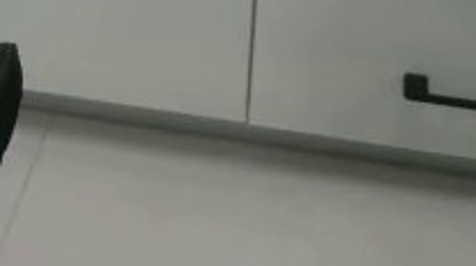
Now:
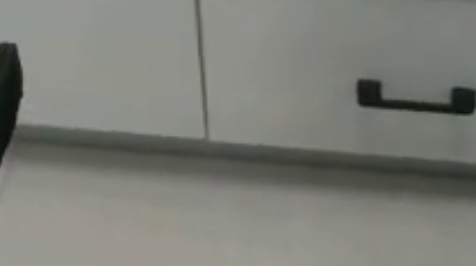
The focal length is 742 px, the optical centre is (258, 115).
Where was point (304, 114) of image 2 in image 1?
[347, 104]
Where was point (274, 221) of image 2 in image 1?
[305, 210]
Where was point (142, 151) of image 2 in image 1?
[177, 131]
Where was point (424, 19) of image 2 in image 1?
out of view
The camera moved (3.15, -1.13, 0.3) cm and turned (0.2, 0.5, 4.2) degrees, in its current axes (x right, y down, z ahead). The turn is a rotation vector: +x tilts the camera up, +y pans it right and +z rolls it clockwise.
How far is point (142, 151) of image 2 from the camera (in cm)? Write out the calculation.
In image 1: (177, 131)
Lens distortion: small
Without the rotation = (177, 131) rotated by (-0.2, -0.5, -4.2) degrees = (172, 140)
Shift in x = 172 − 142 = 30 px
Pixels from centre = 172 − 258 = -86 px
Depth = (focal length × move right − pixels from centre × move ahead) ÷ shift = (742 × 3.15 − (-86) × 0.3) ÷ 30 = (2337.3 − (-25.8)) ÷ 30 = 2363.1 ÷ 30 = 78.8 cm
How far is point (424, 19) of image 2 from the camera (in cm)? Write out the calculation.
In image 1: out of view, so can't triangulate
Estimated depth ≈ 54.6 cm
